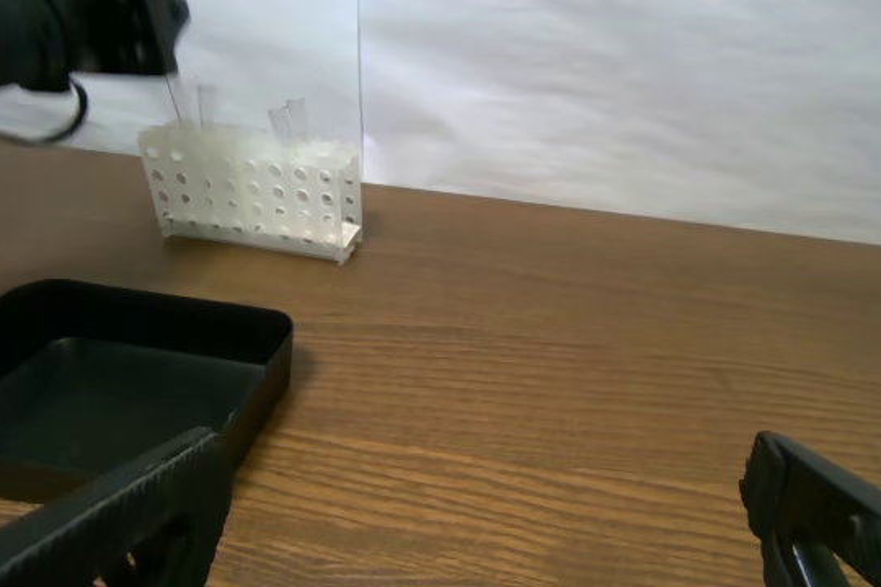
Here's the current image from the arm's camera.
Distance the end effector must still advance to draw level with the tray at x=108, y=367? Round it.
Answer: 21 cm.
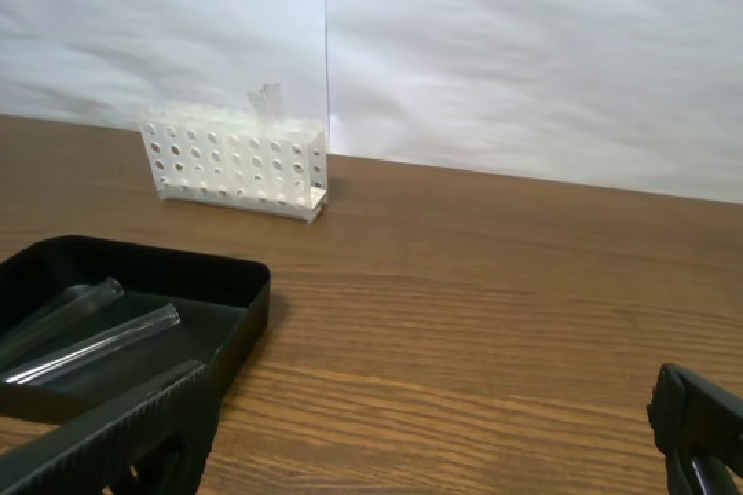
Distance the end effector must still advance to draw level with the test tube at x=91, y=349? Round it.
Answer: 17 cm.
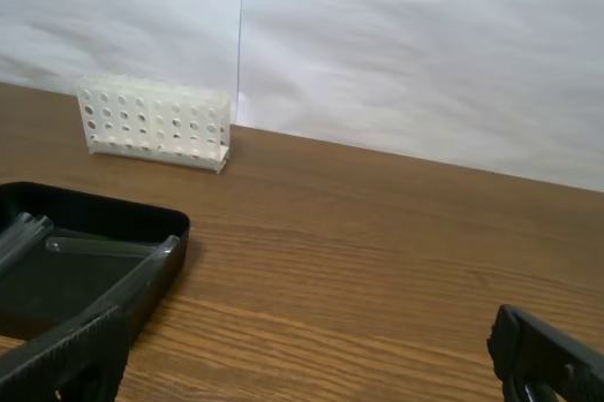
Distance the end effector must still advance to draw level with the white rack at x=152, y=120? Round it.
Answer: 39 cm.
